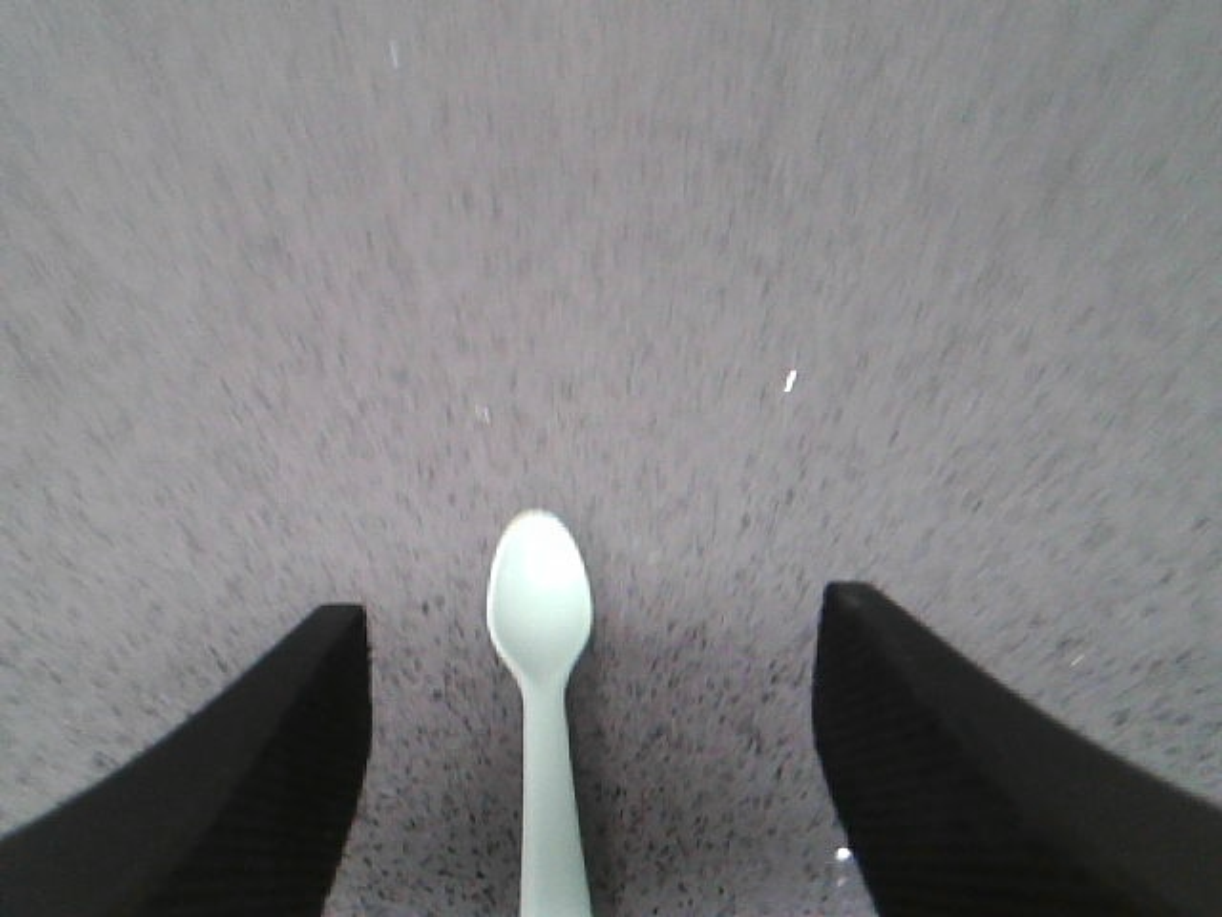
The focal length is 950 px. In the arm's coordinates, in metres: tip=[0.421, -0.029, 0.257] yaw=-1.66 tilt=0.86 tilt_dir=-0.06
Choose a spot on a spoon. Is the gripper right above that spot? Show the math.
Spoon: pixel (541, 610)
Spot straight below the gripper: (596, 809)
Offset right in the image ~ -0.017 m
Offset up in the image ~ 0.059 m
Image right, in the arm's axes = (cos(yaw), sin(yaw)) = (cos(-1.66), sin(-1.66)) = (-0.089, -0.996)
Image up, in the arm's axes = (-sin(yaw), cos(yaw)) = (0.996, -0.089)
Move = offset right * image right + offset up * image up = -0.017 * (-0.089, -0.996) + 0.059 * (0.996, -0.089) = (0.060, 0.012) m
New position = tip + move = (0.421, -0.029) + (0.060, 0.012) = (0.481, -0.017) m
Length of the move = sqrt(0.060**2 + 0.012**2) = 0.061 m
Lined up (within 0.02 m)? 0.061 >= 0.02, so no
